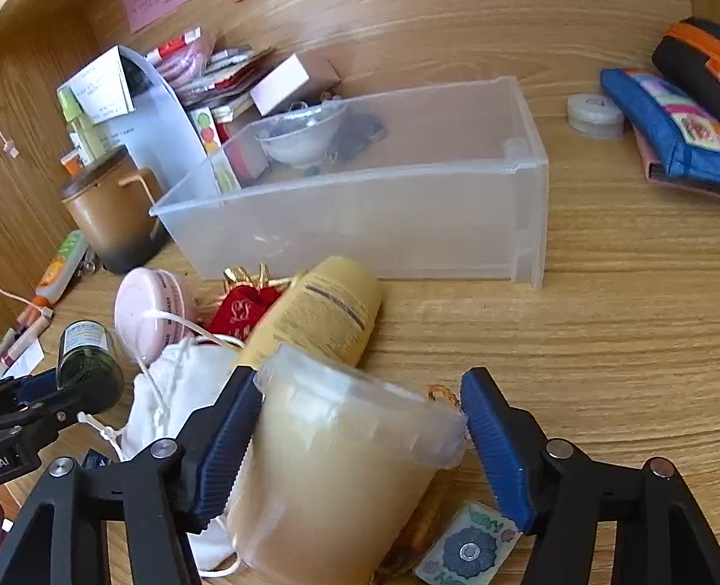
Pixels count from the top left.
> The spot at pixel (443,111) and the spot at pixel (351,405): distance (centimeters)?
About 27.0 cm.
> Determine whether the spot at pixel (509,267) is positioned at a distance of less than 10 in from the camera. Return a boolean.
True
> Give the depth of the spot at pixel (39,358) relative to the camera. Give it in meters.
0.277 m.
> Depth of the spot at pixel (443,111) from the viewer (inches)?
The depth is 11.1 in.
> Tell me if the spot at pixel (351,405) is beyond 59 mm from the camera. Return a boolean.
True
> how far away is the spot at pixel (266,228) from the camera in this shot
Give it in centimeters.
It's roughly 22.0 cm from the lens.
